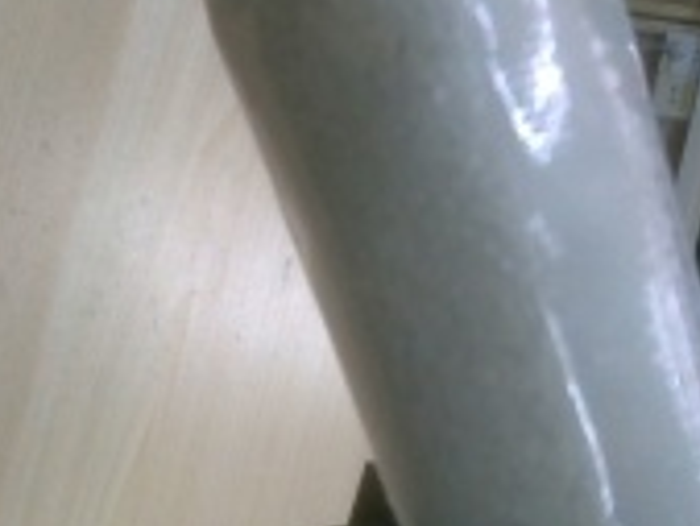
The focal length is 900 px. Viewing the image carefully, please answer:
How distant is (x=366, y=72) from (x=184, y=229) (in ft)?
0.908

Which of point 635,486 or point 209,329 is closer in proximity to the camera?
point 635,486

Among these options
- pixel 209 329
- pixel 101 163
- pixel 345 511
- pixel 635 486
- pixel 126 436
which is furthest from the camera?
pixel 345 511

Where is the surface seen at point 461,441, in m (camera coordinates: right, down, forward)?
(0.008, 0.012, 0.061)

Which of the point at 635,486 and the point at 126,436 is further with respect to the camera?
the point at 126,436

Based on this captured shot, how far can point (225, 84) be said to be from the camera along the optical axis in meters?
0.339

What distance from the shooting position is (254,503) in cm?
42.5

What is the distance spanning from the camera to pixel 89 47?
0.896 feet

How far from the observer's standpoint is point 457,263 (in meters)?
0.060

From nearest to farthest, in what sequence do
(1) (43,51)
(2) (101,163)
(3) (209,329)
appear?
(1) (43,51) < (2) (101,163) < (3) (209,329)

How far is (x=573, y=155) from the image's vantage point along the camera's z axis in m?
0.061

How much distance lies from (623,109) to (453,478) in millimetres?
29

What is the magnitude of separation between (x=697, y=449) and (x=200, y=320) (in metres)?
0.304

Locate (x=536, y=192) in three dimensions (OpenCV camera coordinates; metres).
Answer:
(0.013, -0.005, 0.060)

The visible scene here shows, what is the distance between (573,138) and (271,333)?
0.354 meters

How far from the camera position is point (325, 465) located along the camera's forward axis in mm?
496

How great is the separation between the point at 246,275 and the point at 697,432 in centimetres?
32.4

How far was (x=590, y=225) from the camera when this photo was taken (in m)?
0.061

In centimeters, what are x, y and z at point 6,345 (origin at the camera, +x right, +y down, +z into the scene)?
(-9.1, 2.3, 26.0)

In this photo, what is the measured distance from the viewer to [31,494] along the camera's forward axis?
0.916ft

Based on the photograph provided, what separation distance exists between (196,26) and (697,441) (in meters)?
0.282

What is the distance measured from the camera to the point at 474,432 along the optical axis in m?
0.061

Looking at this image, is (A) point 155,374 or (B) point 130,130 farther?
(A) point 155,374
